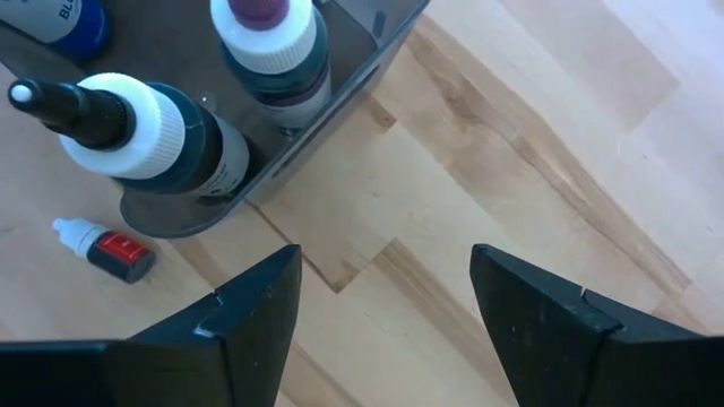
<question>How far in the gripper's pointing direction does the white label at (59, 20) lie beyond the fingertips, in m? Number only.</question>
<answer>0.081</answer>
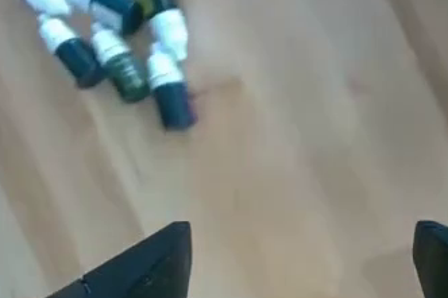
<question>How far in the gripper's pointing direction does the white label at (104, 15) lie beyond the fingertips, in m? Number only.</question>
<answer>0.159</answer>
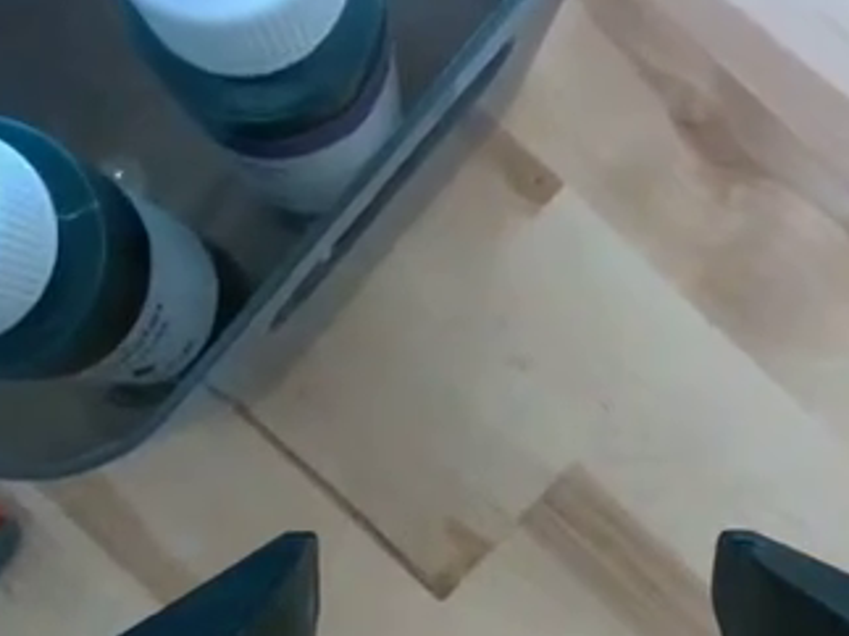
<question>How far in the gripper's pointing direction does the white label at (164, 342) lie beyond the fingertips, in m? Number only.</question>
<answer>0.048</answer>
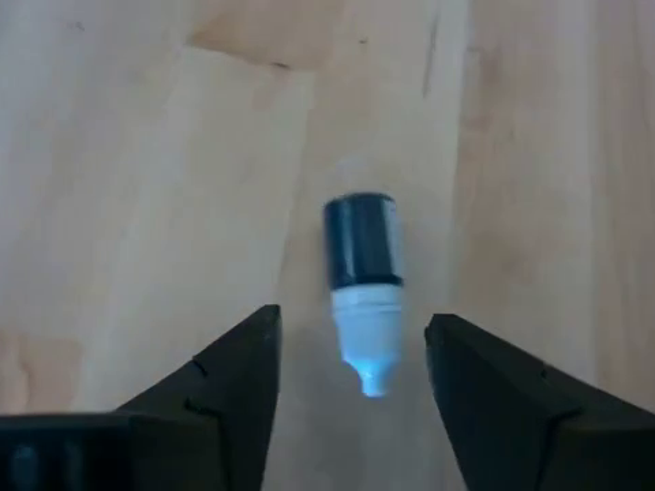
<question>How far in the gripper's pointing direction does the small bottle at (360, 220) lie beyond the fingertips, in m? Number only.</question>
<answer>0.013</answer>
